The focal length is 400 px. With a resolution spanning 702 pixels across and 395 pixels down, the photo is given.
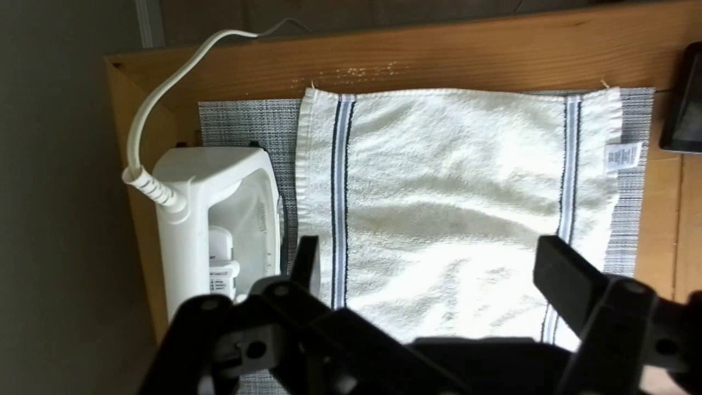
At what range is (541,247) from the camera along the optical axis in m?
0.15

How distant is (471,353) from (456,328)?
367mm

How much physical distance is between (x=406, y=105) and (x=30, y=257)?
22.86 inches

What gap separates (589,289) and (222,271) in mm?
299

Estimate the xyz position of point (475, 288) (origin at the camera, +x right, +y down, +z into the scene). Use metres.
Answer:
(0.129, 0.093, 0.425)

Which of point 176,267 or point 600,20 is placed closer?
point 176,267

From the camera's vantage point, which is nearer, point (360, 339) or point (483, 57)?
point (360, 339)

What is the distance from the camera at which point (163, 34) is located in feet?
3.30

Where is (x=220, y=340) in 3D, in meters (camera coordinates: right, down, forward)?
(-0.032, 0.033, 0.095)

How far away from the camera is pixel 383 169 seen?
0.41 metres

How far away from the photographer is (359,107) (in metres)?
0.39

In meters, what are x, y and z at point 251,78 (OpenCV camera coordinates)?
(-0.102, -0.122, 0.402)

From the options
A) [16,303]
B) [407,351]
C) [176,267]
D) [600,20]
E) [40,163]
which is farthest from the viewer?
[40,163]

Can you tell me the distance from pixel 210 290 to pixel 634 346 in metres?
0.31

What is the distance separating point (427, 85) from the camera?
39.6 centimetres

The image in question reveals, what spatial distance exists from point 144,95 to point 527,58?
382 mm

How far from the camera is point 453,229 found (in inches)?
16.14

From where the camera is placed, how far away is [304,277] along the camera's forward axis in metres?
0.12

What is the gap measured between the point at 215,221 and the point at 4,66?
0.46 metres

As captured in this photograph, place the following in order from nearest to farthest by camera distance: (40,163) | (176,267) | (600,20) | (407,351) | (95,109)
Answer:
(407,351) < (176,267) < (600,20) < (40,163) < (95,109)

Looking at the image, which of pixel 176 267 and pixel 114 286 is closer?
pixel 176 267

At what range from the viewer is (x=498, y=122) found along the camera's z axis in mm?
393

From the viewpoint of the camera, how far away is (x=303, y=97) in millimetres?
396
